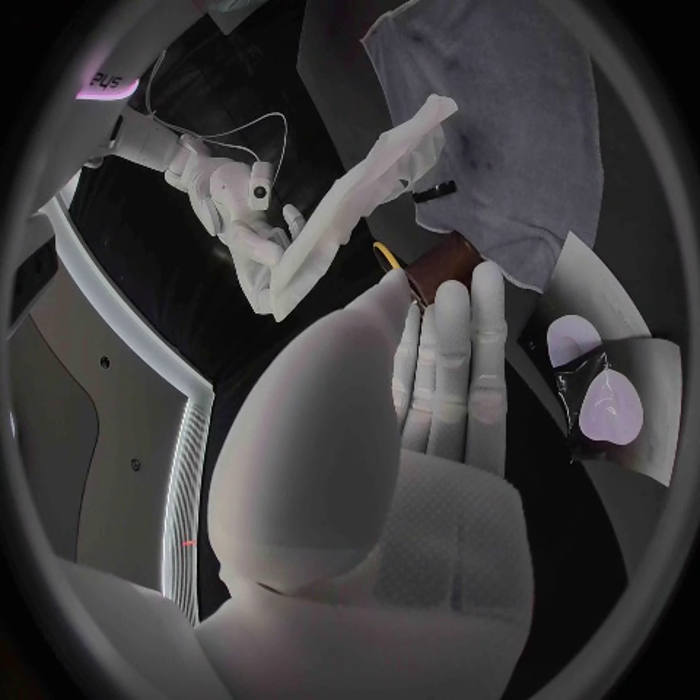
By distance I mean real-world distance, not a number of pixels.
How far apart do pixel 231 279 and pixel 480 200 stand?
3.867 ft

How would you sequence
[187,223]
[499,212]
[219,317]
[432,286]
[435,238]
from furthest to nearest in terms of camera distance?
[219,317] > [187,223] > [435,238] > [432,286] > [499,212]

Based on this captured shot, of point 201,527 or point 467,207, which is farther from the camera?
point 201,527

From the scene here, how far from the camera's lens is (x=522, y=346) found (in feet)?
0.736

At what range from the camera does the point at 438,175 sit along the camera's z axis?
23.4 cm

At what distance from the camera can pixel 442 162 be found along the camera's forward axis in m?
0.209

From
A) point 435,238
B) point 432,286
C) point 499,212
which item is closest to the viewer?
point 499,212

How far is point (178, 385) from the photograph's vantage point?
1.034 meters

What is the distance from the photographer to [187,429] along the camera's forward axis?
100.7 cm

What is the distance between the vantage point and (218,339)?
116.4 cm

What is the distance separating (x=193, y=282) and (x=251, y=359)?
1.860ft

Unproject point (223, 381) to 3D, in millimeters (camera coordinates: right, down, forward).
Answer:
(-1002, 189, 1345)

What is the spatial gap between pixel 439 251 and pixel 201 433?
156.7 centimetres

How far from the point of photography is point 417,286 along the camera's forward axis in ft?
0.854

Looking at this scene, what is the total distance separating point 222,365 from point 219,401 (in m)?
0.222

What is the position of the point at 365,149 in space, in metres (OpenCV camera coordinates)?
(0.031, -0.392, 0.385)

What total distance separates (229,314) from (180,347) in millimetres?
495

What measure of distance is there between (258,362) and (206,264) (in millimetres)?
596

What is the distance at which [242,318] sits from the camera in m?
1.145

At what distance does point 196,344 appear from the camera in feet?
3.710

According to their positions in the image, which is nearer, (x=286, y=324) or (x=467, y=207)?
(x=467, y=207)

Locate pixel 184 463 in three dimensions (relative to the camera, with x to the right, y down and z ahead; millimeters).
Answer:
(-1057, 566, 900)

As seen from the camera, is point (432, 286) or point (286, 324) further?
point (286, 324)
